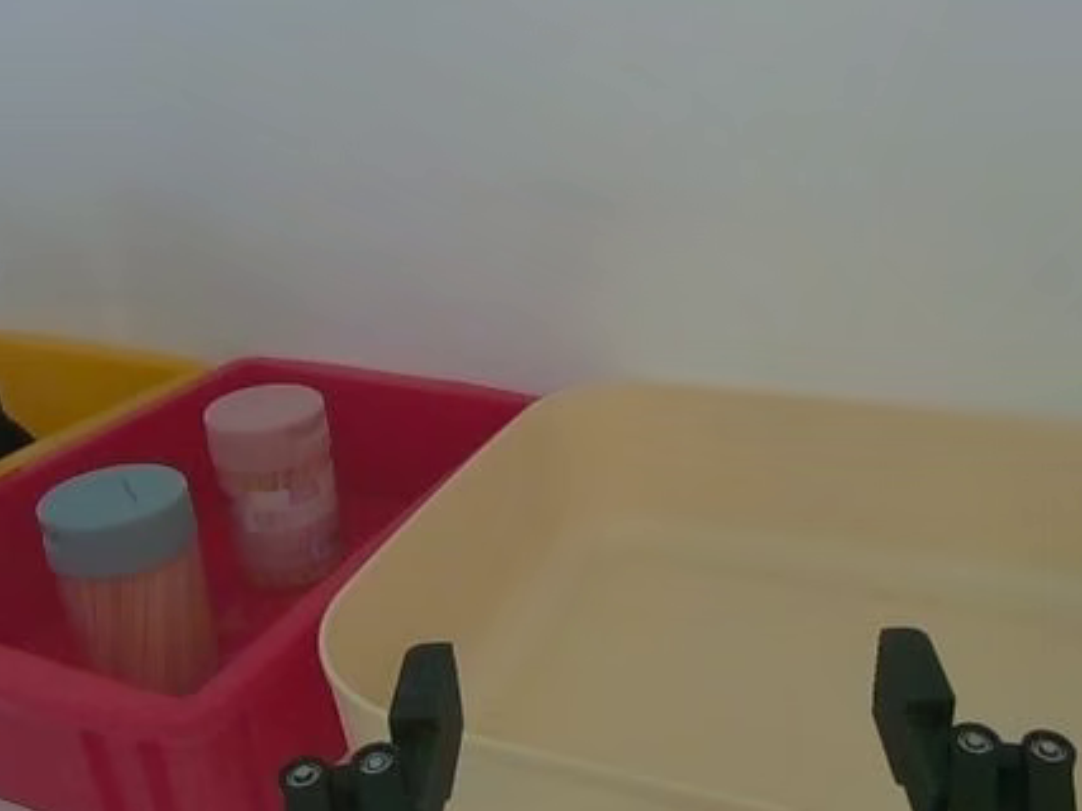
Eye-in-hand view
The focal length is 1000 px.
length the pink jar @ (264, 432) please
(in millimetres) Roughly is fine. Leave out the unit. 88
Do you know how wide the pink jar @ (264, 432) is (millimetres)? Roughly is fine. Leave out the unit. 42
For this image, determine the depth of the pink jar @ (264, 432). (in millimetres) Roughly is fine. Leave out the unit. 404
